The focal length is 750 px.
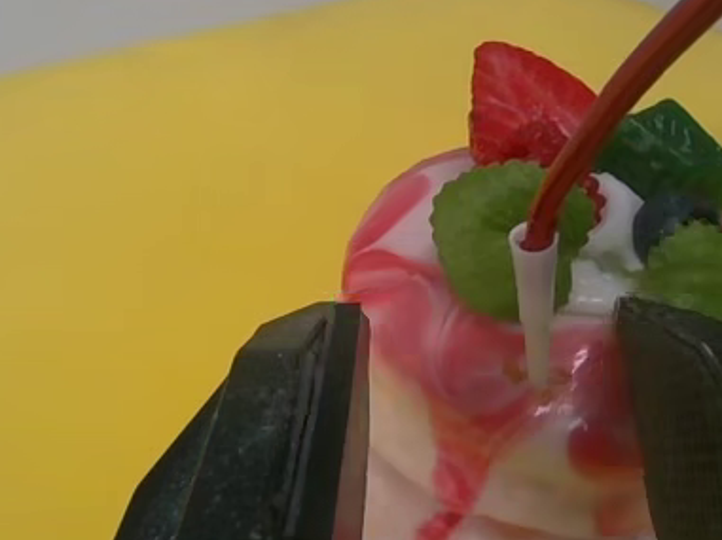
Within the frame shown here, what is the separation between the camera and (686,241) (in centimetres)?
10.6

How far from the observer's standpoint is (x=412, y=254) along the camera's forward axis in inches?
4.78

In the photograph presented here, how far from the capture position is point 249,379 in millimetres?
73

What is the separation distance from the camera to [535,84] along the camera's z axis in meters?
0.139

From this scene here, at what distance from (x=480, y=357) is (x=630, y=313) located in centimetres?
2.7

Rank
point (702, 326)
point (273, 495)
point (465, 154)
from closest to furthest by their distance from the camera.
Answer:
point (273, 495), point (702, 326), point (465, 154)

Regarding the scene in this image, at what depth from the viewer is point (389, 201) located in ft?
0.421

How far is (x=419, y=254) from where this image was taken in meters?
0.121

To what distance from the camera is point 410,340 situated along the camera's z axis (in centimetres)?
11.8

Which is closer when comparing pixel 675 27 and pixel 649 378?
pixel 675 27

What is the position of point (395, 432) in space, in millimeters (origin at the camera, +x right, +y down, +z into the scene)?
(6, 27, 125)

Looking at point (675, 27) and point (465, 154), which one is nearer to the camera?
point (675, 27)

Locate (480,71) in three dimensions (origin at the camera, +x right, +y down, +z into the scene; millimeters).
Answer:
(23, -38, 144)

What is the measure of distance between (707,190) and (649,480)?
5.6 centimetres

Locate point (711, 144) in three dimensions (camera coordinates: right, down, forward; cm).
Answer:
(5.9, -2.1, 12.3)

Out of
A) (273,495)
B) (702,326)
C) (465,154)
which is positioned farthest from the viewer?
(465,154)

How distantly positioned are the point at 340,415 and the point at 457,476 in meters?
0.057

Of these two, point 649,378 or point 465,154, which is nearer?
point 649,378

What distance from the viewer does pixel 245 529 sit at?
2.23 inches

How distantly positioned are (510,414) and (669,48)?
6.2 cm

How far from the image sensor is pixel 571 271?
0.109m

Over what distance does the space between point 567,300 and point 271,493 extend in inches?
2.49

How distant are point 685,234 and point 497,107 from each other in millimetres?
44
